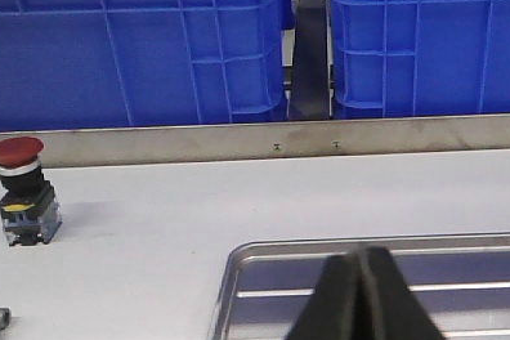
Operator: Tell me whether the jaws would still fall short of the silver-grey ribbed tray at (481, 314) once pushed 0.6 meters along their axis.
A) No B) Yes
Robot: A
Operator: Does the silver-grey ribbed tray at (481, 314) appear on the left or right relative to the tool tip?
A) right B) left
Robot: A
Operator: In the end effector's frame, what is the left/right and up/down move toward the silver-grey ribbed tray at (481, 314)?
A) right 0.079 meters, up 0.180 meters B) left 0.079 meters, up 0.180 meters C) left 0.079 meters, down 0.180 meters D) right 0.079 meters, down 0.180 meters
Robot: D
